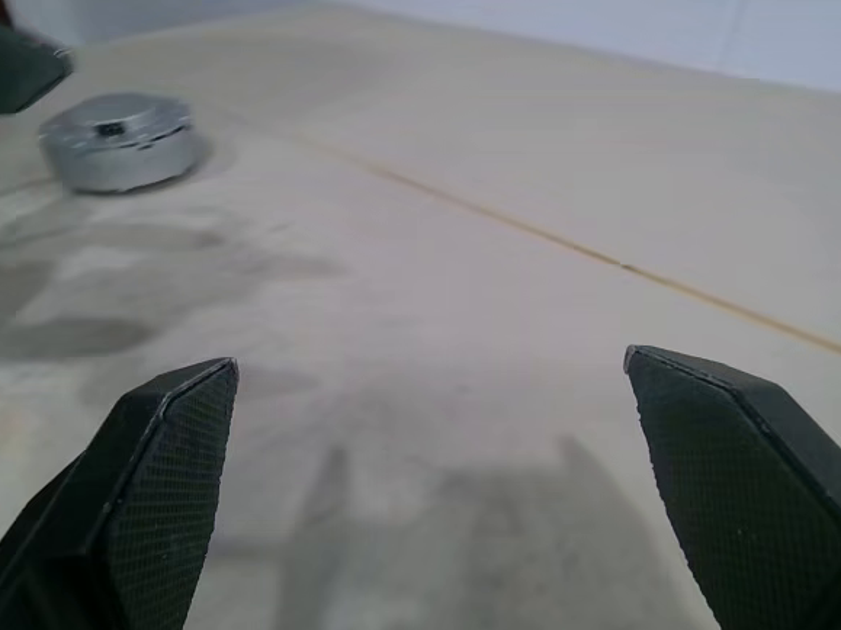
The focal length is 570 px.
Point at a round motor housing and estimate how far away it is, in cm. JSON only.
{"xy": [128, 141], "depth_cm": 33.9}
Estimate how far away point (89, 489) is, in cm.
6.3
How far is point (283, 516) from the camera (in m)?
0.18
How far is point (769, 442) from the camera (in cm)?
6.7
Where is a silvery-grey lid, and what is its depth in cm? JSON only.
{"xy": [105, 122], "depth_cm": 34.2}
